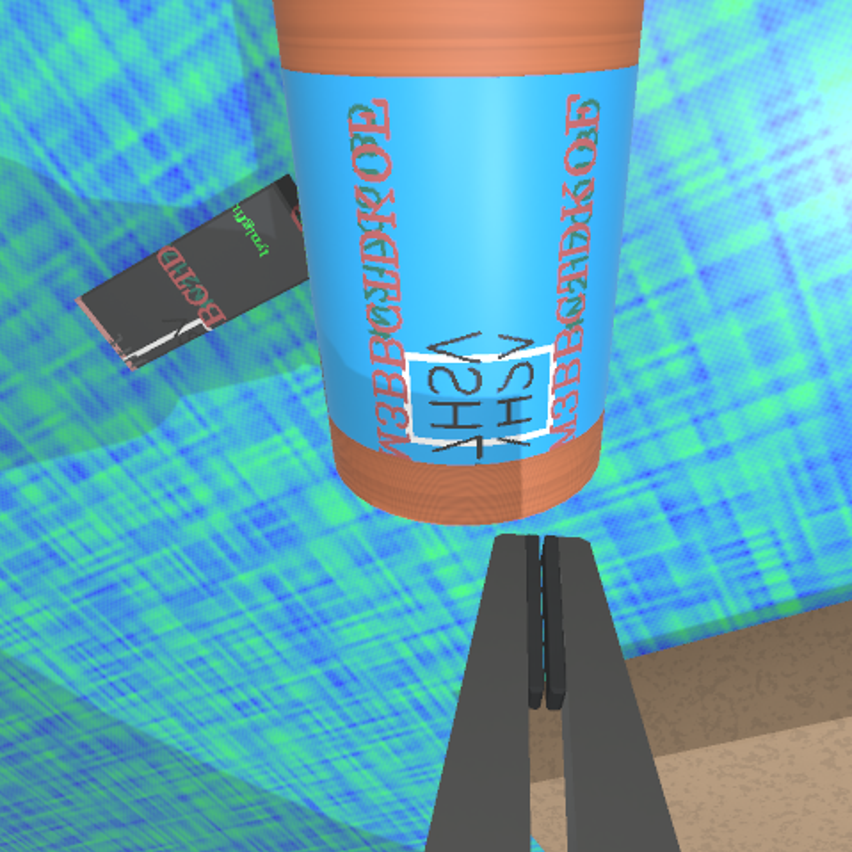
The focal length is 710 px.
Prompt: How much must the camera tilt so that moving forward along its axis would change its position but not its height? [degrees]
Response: Approx. 57°

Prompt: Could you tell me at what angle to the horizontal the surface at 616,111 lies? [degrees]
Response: Approx. 62°

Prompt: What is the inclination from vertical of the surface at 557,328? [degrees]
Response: Approx. 49°

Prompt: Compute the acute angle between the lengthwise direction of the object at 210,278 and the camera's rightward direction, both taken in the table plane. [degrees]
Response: Approx. 30°

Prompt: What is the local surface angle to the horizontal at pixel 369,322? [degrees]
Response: Approx. 25°

